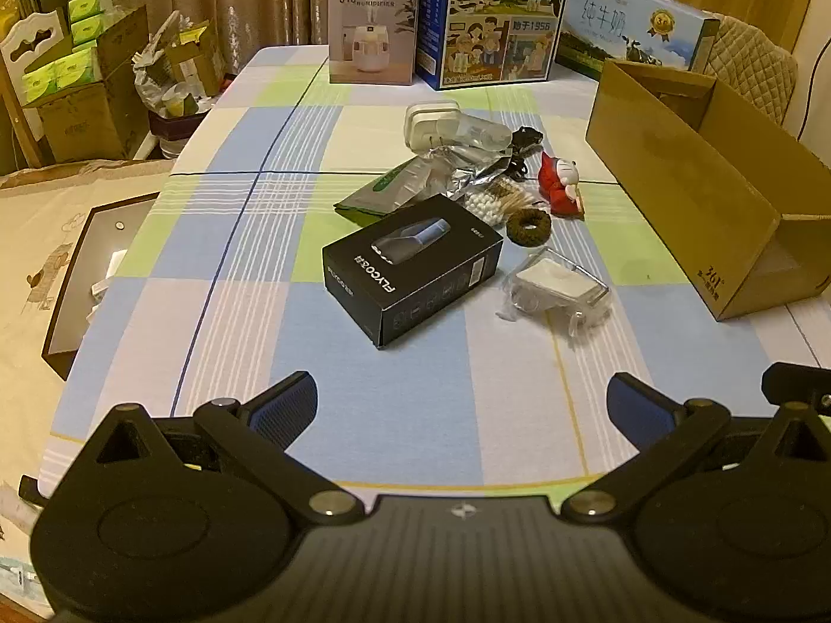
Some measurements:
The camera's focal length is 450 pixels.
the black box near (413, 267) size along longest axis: 0.132 m.
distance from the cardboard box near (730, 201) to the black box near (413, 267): 0.280 m.
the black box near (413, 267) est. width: 0.088 m.
